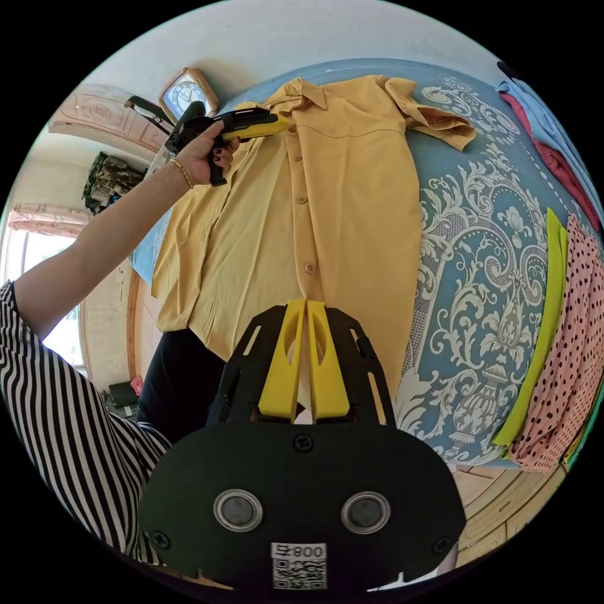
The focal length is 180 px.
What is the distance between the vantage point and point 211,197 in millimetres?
375

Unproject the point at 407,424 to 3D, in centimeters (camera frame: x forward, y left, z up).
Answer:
(17.7, -13.4, -15.0)

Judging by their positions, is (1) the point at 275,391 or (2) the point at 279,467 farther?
(1) the point at 275,391

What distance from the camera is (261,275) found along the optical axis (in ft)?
0.910

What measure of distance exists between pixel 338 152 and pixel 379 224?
0.149m

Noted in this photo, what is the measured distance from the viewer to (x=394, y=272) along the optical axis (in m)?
0.193

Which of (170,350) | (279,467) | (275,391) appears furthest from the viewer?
(170,350)

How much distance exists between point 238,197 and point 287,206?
14.8cm

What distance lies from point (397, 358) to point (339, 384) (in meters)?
0.157

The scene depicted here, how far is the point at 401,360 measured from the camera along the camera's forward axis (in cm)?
18.8

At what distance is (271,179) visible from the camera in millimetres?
285

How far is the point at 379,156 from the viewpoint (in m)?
0.195

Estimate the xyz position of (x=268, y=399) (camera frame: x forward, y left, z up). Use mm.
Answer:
(62, 13, -35)

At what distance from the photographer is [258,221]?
28.8 centimetres

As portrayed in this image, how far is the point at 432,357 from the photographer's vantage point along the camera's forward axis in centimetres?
17.4

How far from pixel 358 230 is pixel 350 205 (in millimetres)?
40

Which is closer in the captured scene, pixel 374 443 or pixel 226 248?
pixel 374 443

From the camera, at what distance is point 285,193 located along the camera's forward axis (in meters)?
0.265

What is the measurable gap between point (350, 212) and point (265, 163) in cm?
24.6

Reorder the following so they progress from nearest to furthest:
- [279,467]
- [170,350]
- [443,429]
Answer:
[279,467], [443,429], [170,350]

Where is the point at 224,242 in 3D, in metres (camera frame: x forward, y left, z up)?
(0.321, 0.158, 0.133)

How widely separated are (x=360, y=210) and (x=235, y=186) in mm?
301

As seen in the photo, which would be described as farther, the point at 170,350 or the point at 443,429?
the point at 170,350
